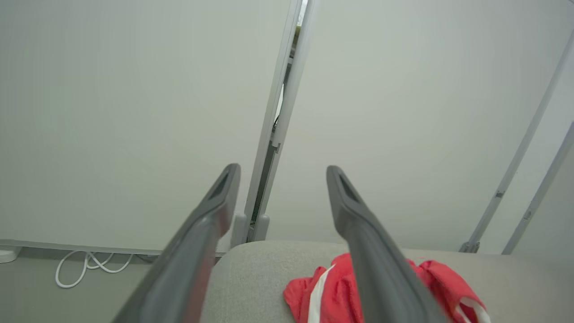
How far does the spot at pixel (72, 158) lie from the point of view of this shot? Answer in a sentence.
In camera coordinates, the spot at pixel (72, 158) has a depth of 22.2in.
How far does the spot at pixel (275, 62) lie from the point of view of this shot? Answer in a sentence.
In camera coordinates, the spot at pixel (275, 62) has a depth of 24.0in.
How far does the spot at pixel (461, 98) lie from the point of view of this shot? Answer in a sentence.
In camera coordinates, the spot at pixel (461, 98) has a depth of 31.4in.
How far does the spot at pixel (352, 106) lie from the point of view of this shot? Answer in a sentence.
In camera coordinates, the spot at pixel (352, 106) has a depth of 27.9in.
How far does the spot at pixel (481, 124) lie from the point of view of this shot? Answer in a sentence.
In camera coordinates, the spot at pixel (481, 124) has a depth of 34.1in.
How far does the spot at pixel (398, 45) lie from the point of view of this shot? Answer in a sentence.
In camera coordinates, the spot at pixel (398, 45) has a depth of 26.5in.
